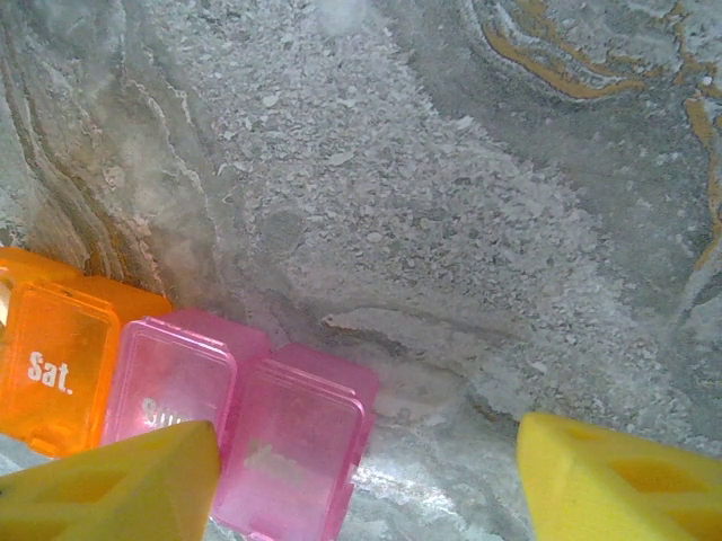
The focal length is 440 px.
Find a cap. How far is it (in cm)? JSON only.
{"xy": [301, 433], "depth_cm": 9.0}
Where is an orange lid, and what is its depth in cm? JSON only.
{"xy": [63, 326], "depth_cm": 10.0}
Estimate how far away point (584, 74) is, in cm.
9.3
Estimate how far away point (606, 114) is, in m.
0.093
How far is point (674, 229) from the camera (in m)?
0.092
